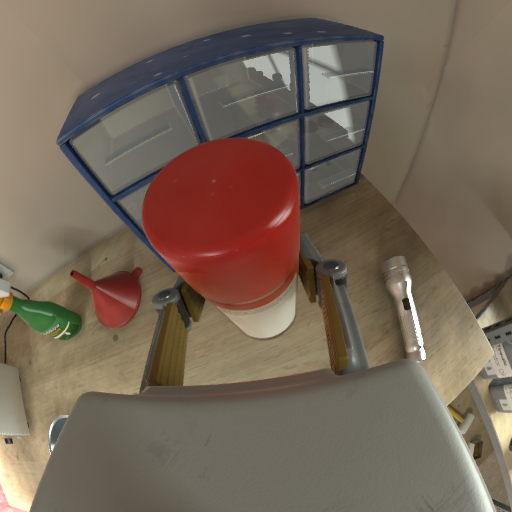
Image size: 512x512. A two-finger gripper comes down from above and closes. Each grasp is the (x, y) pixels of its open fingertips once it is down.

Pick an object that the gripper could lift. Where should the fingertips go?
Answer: [[80, 298], [97, 270]]

